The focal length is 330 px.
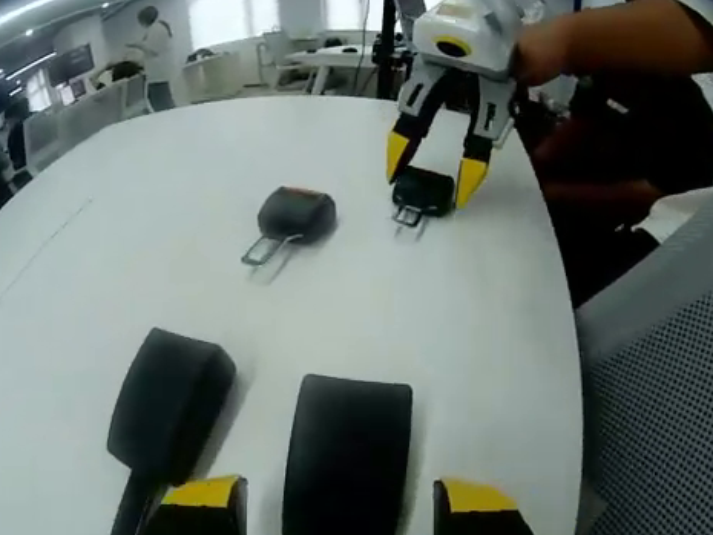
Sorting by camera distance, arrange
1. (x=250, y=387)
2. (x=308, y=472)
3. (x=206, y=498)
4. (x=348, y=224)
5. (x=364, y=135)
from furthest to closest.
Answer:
(x=364, y=135) > (x=348, y=224) > (x=250, y=387) > (x=308, y=472) > (x=206, y=498)

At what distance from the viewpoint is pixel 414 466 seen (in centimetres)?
13.6

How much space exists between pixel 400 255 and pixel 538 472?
0.18m

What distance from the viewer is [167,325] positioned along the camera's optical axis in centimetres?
19.1

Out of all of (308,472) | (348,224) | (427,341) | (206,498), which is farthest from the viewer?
(348,224)

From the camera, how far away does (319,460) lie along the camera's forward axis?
0.374ft

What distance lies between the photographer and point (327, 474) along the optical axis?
0.11m

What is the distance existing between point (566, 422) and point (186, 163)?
19.26 inches

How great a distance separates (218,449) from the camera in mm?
136

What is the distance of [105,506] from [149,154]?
1.671 ft

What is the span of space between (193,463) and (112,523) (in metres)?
0.07

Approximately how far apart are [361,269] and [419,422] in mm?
117

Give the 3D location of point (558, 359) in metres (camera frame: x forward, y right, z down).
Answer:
(0.184, 0.140, 0.056)

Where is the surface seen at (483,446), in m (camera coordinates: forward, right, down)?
(0.143, 0.070, 0.092)

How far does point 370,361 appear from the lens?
181 mm

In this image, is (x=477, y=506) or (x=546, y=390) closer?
(x=477, y=506)

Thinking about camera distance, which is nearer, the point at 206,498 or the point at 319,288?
the point at 206,498

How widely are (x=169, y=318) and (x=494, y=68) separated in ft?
1.03

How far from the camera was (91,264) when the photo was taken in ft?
0.78

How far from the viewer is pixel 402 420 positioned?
0.415 feet

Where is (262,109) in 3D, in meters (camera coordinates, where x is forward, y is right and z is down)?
(0.566, -0.174, -0.317)

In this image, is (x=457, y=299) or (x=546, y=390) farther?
(x=457, y=299)

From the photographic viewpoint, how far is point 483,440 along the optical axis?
146 millimetres
